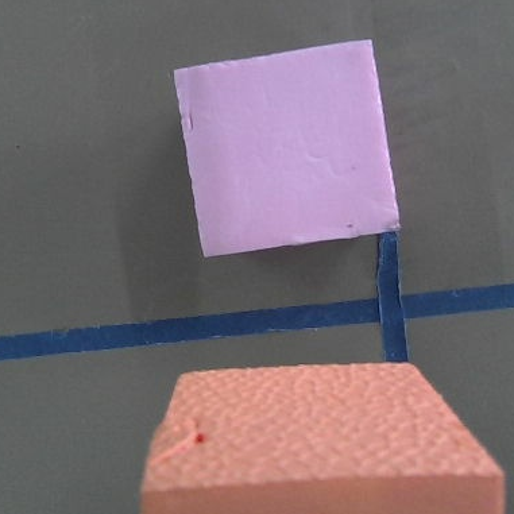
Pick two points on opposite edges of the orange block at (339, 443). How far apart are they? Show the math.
Real span: about 4.8 cm
Endpoints: (151, 443), (479, 443)
Span in the image = 479 - 151 = 328 px
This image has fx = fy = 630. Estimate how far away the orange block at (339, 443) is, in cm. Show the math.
Depth = focal length * real span / span in the image = 630 * 4.8 / 328 = 9.2 cm
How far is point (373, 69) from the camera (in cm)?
19.5
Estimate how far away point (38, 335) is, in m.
0.26
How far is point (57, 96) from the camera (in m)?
0.26
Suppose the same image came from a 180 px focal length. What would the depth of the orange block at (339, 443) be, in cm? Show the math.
Depth = focal length * real span / span in the image = 180 * 4.8 / 328 = 2.6 cm
